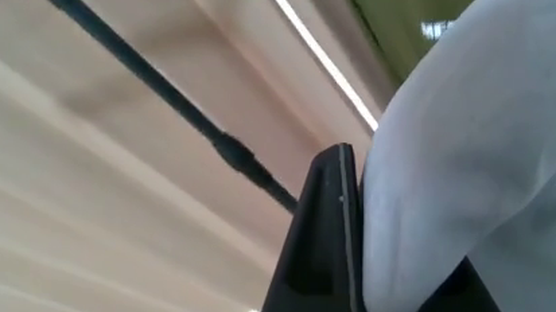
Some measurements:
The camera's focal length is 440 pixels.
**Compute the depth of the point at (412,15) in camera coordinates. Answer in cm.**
51.4 centimetres

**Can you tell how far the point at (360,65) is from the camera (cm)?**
76.7 centimetres

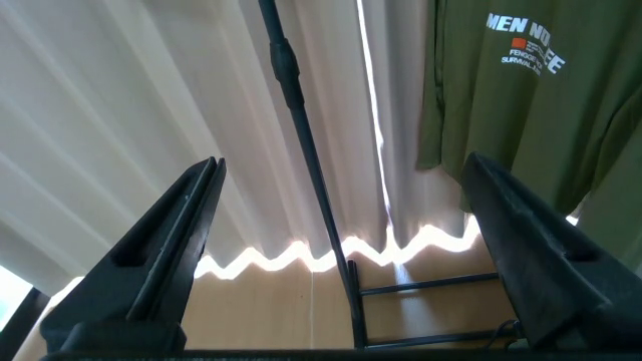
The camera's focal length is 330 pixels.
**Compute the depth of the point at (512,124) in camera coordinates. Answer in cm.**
50.5 centimetres

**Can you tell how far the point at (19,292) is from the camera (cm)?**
127.7 centimetres

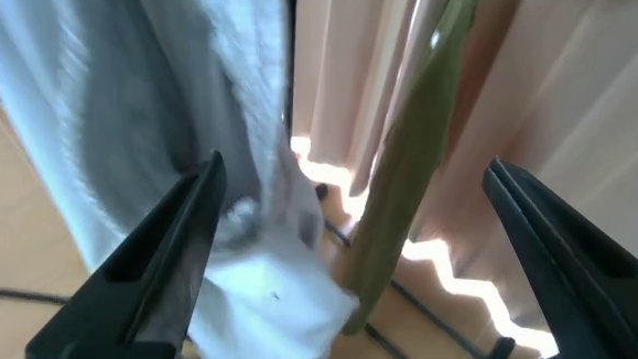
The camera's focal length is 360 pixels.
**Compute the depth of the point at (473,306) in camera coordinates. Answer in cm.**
104.5 centimetres

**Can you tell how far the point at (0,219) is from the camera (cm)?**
119.7 centimetres

